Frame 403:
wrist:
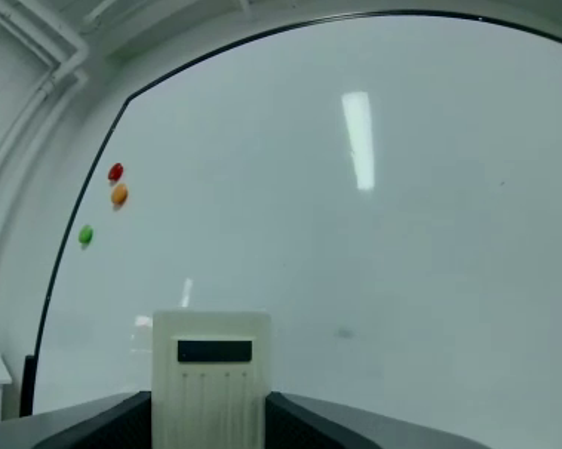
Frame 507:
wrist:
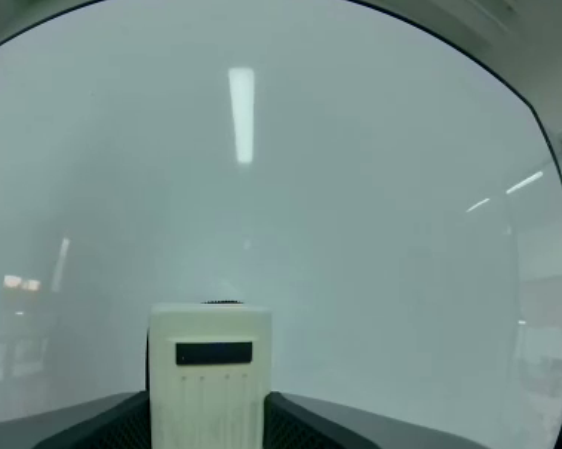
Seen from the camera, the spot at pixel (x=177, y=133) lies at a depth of 17.4 cm.
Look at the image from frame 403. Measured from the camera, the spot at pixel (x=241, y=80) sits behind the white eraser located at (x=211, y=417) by 20.6 cm.
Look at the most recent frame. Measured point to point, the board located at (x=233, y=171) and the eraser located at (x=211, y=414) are 16.1 cm apart.
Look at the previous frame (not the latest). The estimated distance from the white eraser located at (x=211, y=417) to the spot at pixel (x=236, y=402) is 1.2 cm.
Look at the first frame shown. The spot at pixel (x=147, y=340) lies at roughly 14.2 cm from the camera.
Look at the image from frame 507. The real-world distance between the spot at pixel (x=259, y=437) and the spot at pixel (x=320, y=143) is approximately 22.3 cm.
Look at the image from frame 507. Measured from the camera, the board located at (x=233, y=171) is 17.4 cm away.
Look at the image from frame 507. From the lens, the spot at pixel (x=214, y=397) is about 6.9 cm away.
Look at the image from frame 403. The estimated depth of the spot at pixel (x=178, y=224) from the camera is 18.8 cm.
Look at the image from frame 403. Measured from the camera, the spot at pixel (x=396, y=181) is 15.2 cm away.
